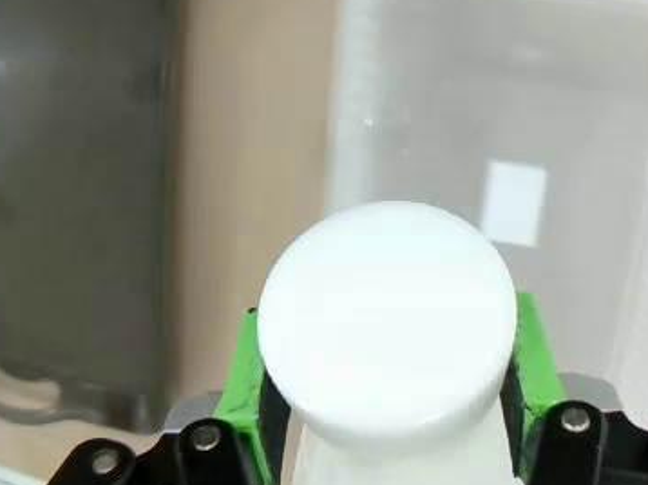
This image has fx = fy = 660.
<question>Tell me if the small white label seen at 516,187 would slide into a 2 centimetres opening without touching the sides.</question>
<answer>no</answer>
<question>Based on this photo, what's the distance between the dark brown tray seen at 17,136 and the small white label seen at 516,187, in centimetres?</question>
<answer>Just about 35.0 centimetres.</answer>
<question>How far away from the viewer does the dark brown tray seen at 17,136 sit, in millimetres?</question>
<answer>423 millimetres, roughly.</answer>
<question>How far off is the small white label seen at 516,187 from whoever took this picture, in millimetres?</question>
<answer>It's about 416 millimetres away.</answer>
